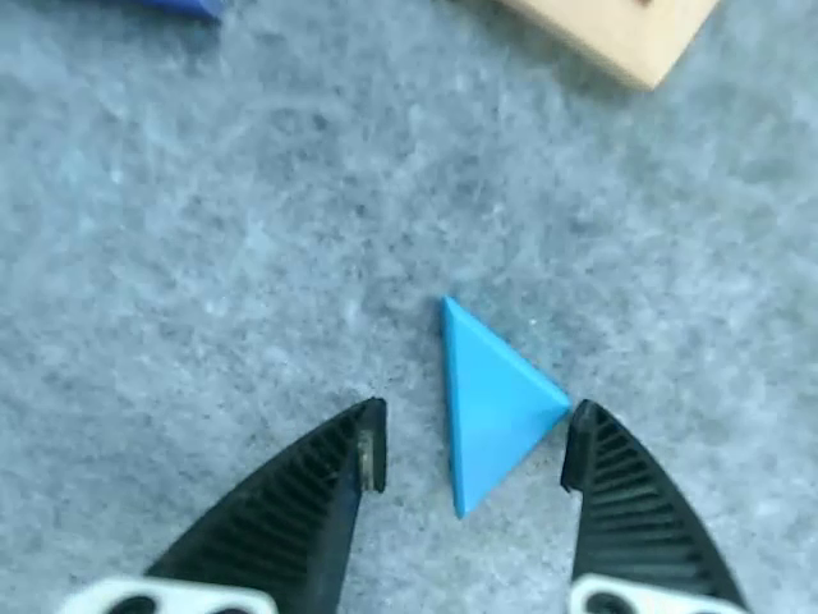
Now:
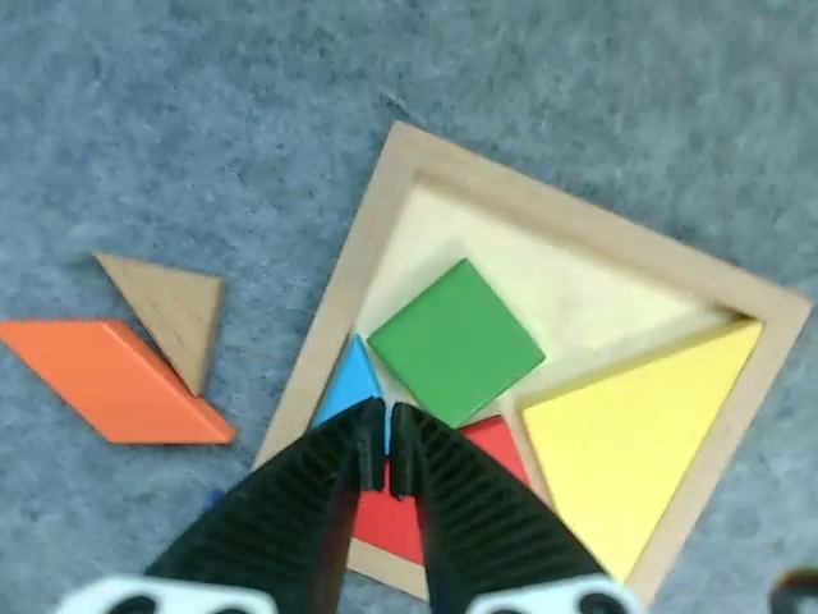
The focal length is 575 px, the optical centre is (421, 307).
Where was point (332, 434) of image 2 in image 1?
on the gripper
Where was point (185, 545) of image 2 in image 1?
on the gripper
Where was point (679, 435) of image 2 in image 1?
out of view
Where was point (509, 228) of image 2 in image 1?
out of view
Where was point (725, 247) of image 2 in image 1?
out of view
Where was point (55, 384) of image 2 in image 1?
out of view
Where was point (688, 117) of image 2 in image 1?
out of view
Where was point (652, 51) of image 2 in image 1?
out of view
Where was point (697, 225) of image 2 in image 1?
out of view
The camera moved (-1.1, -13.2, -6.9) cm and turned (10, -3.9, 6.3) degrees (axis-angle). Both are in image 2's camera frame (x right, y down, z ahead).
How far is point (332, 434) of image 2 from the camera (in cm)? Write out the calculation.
Same point in image 1: it moves with the camera, so can't triangulate
Depth by eye ≈ 11.1 cm
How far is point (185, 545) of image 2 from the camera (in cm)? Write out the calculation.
Same point in image 1: it moves with the camera, so can't triangulate
Depth by eye ≈ 8.2 cm
